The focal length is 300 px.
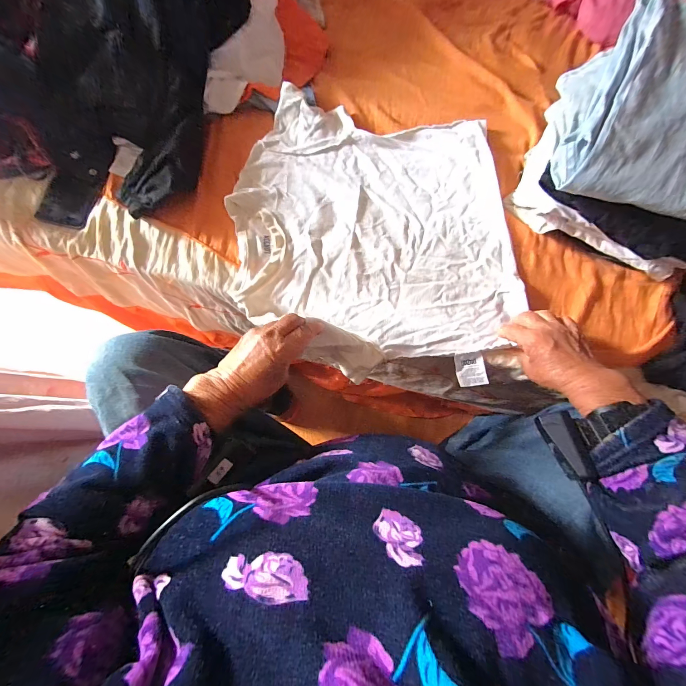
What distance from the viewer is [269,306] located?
0.46 m

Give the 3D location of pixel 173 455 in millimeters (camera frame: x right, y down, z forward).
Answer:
(-149, 99, 267)

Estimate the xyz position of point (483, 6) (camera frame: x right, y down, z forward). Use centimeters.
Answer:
(29.3, -70.1, 63.0)

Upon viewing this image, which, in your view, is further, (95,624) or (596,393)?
(596,393)

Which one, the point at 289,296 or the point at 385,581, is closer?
the point at 385,581

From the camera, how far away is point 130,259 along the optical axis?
1.570ft

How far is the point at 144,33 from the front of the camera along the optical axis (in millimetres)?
462

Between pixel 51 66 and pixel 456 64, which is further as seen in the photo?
pixel 456 64

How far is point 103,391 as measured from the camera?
322mm

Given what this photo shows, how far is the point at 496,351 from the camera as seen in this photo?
0.44m

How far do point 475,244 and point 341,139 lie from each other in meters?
0.29

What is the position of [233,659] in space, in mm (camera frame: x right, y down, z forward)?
(-55, 158, 151)

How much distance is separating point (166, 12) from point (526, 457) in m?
0.82

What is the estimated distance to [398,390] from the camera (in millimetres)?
680

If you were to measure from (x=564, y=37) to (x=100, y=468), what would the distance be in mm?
1038

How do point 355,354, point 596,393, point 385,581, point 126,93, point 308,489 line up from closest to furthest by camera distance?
point 385,581
point 308,489
point 596,393
point 355,354
point 126,93

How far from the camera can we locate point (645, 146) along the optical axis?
359mm

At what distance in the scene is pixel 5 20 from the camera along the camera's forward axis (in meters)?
0.44

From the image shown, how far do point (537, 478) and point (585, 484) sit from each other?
0.156 feet

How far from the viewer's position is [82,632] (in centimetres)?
17.3

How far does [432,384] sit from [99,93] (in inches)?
28.15

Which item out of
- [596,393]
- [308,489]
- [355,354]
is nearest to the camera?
[308,489]

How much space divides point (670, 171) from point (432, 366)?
370 mm
